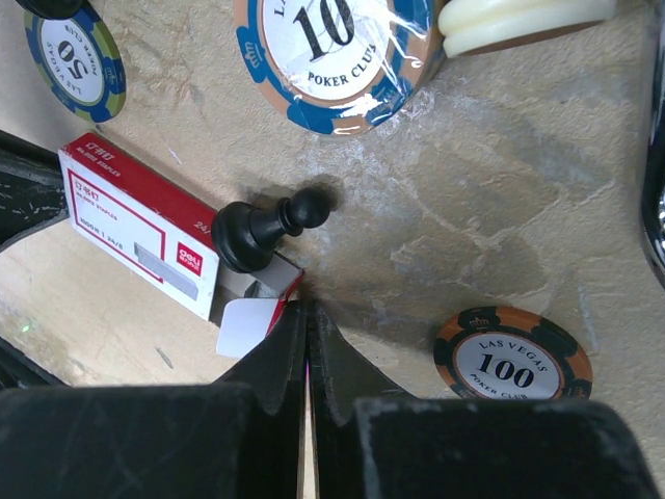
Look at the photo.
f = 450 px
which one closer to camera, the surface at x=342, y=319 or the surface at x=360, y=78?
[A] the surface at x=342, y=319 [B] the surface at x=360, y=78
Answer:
[B]
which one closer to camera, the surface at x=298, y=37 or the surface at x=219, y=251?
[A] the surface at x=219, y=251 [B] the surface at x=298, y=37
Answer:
[B]
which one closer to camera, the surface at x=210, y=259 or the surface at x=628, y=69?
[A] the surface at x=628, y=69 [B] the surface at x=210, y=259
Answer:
[A]
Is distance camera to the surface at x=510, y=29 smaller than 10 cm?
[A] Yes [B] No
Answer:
[A]
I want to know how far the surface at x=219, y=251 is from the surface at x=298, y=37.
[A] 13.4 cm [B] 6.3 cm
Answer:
[B]
